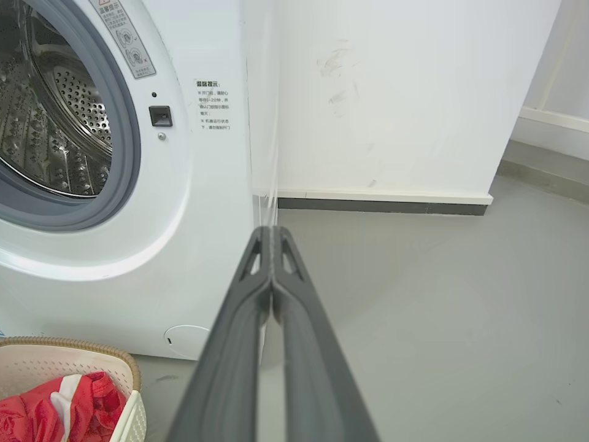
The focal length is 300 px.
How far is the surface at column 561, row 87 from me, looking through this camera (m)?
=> 1.230 meters
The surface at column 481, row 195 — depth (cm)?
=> 101.3 centimeters
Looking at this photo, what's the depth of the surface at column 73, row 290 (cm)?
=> 45.2 centimeters
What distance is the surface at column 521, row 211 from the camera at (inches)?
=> 42.7 inches
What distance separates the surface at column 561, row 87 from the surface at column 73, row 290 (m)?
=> 1.723 meters
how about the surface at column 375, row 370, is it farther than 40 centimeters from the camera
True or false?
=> true
